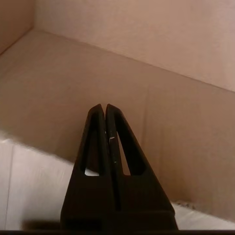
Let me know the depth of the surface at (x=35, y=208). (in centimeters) 44.2 centimeters
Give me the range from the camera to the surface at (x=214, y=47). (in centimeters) 18.9 centimeters
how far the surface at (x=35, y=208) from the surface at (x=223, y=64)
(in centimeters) 44.1 centimeters
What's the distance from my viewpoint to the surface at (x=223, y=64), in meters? 0.198 meters
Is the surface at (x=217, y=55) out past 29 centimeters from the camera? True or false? False
